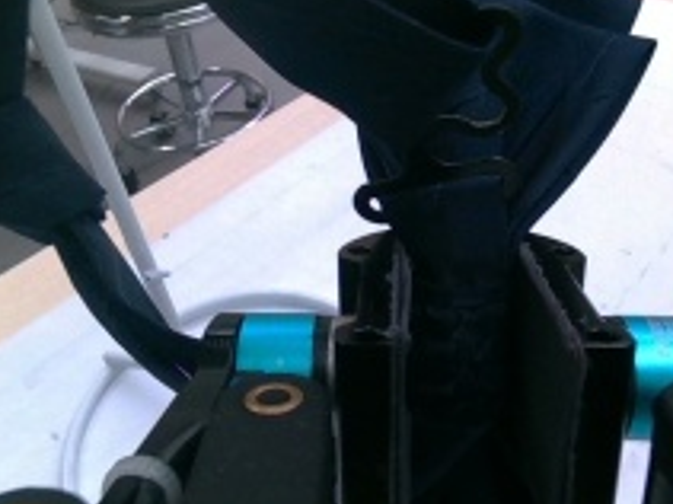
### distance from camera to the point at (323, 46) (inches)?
About 3.4 in

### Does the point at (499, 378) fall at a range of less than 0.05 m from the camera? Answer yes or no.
No

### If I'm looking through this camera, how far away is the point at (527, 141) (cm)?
About 10.0 cm

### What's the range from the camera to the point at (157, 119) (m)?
About 1.503 m

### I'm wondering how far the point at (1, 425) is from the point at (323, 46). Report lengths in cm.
About 26.0 cm

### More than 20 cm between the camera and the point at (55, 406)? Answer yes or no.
Yes

